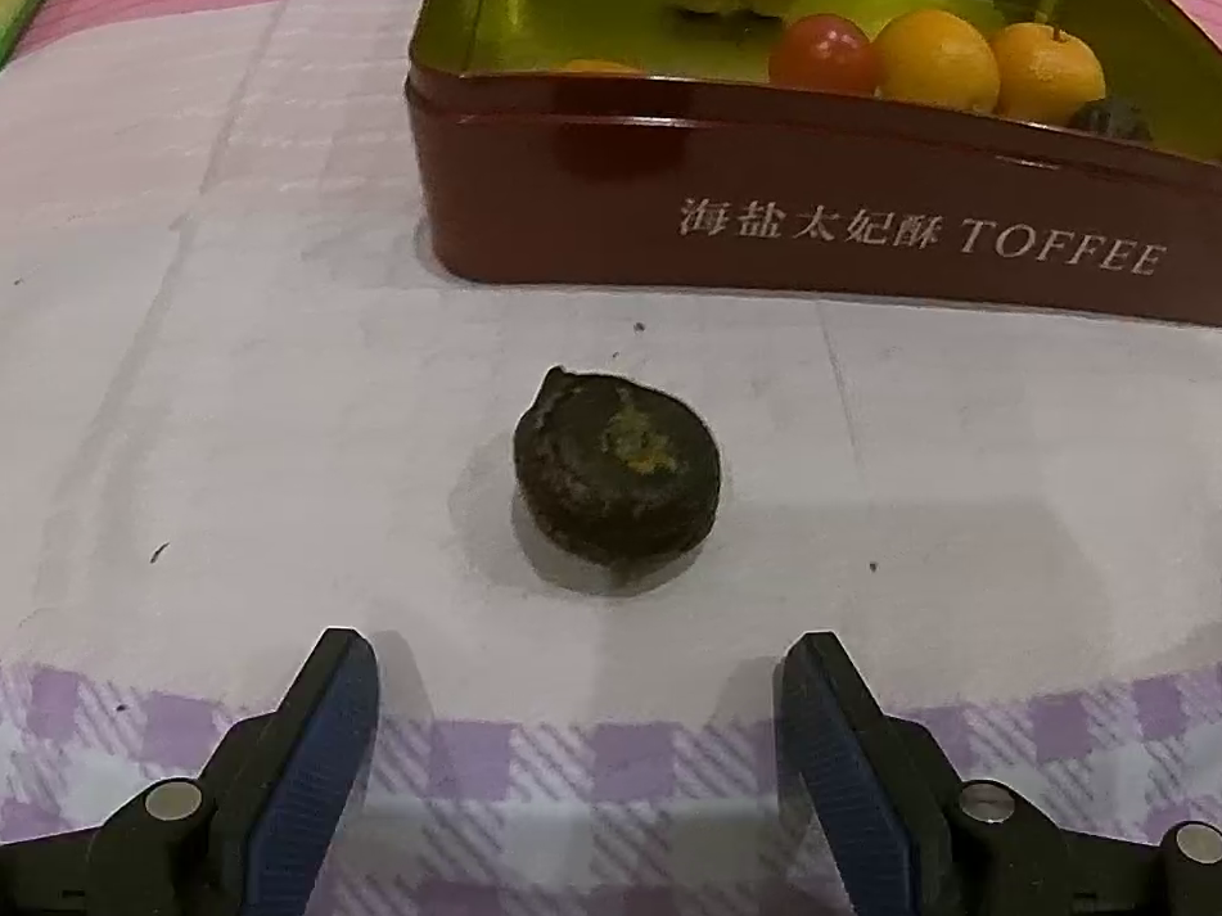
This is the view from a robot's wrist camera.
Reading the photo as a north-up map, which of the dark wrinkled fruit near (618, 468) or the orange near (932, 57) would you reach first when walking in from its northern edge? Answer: the orange
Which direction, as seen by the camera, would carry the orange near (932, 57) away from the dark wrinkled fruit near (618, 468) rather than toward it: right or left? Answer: right
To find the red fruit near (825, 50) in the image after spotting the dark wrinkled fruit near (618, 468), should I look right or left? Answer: right
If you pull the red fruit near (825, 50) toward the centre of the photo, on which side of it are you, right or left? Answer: left
